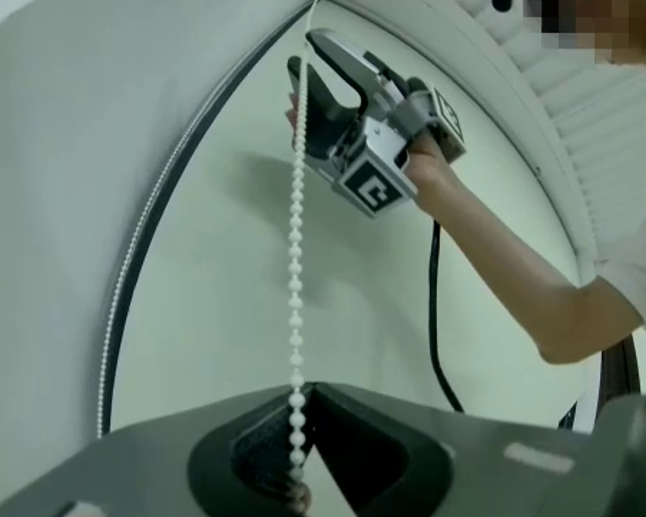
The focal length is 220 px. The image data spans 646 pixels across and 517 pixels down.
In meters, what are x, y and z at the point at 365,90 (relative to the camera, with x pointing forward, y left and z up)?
(0.174, -0.040, 0.155)

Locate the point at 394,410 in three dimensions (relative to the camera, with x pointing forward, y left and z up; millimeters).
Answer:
(66, -27, -55)

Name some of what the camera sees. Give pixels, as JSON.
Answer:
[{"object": "chain", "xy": [295, 285]}]

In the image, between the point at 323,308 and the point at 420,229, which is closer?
the point at 323,308

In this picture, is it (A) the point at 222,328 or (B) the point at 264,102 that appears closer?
(A) the point at 222,328

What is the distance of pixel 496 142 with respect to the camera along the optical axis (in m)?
0.793

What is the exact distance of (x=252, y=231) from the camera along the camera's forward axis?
0.258m

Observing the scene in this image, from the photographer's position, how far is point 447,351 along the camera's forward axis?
0.307m

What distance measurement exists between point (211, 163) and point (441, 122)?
0.273 m

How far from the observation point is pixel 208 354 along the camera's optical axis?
200 millimetres

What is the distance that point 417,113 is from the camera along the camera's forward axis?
164mm

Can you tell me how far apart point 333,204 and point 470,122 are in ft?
2.783

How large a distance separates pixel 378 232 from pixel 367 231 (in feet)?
0.065

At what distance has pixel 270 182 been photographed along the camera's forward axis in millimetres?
284

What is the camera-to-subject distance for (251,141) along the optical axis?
291 mm

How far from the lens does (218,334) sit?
211 mm

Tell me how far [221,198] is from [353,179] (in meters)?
0.165

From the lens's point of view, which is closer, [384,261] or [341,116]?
[341,116]
